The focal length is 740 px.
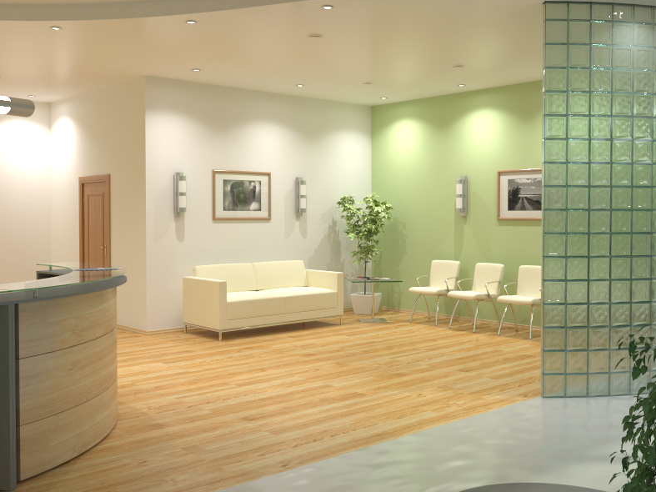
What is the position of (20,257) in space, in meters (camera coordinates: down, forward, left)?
(0.18, 11.66, 4.84)

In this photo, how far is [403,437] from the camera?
5.21m

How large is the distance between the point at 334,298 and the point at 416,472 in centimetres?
590

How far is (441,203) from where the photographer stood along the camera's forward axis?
36.5 feet

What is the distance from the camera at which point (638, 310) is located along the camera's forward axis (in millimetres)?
6387

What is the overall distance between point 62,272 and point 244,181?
4593 millimetres

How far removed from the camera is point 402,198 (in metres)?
11.7

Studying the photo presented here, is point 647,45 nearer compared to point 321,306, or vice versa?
point 647,45

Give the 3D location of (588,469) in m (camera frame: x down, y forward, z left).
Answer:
(1.37, 4.54, -1.59)

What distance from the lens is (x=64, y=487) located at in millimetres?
4273

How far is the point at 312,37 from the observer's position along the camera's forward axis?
736 centimetres

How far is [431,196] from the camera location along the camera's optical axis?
11286 mm

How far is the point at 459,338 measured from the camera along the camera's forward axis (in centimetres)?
928

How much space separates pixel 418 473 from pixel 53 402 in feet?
7.40

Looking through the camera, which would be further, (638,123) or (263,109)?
(263,109)

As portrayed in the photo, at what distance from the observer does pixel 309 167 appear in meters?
11.4

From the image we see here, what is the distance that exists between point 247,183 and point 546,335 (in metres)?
5.50

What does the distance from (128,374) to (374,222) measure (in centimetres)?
551

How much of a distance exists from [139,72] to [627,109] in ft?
19.3

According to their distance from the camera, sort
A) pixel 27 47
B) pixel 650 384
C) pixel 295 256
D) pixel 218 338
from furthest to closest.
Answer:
pixel 295 256
pixel 218 338
pixel 27 47
pixel 650 384

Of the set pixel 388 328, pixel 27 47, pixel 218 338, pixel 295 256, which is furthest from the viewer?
pixel 295 256

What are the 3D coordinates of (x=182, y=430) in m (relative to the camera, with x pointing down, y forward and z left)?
(1.33, 5.38, 1.05)

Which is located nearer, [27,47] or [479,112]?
[27,47]
